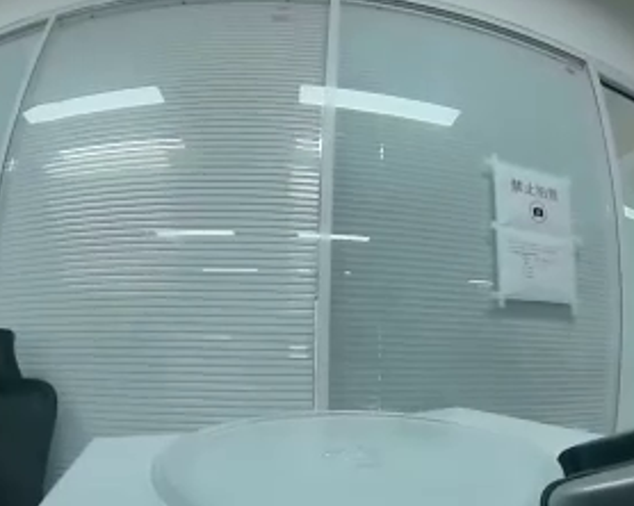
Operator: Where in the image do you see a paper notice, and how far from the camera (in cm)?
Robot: (537, 245), 99 centimeters
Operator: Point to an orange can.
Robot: Not in this picture
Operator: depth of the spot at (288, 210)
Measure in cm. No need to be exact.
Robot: ~97 centimeters
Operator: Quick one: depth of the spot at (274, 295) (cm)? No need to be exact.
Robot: ~91 centimeters
